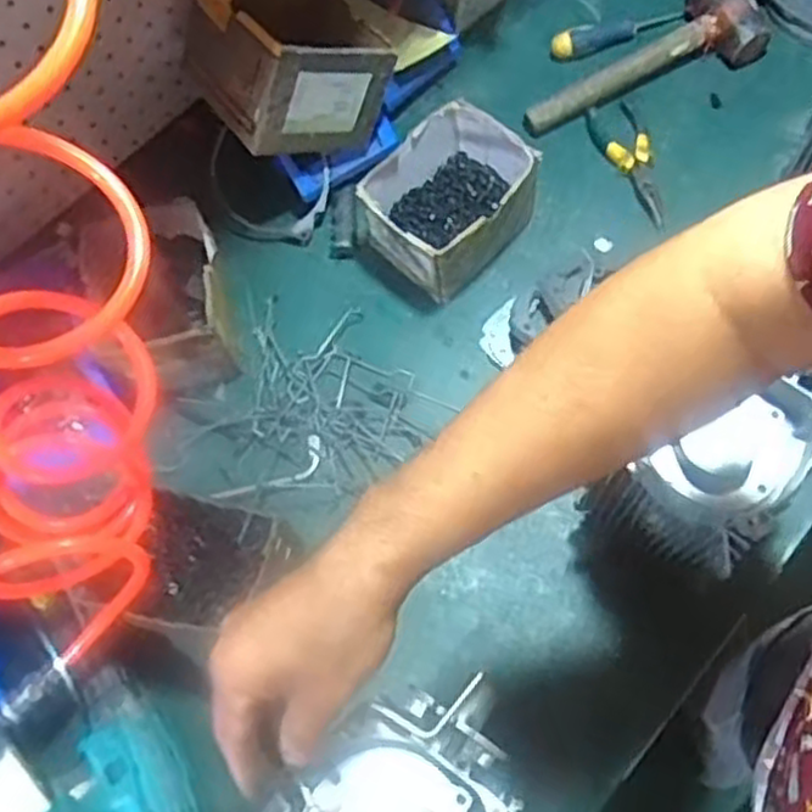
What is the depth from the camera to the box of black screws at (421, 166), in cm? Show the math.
Edges: (385, 262), (515, 133)
Real size parallel to the image plane ≈ 17.8 cm
Apparent size = √((515 - 385)² + (262 - 133)²) = 183 px
Focal length ≈ 850 px
Depth = focal length · real size / apparent size = 850 · 17.8 / 183 = 82.7 cm
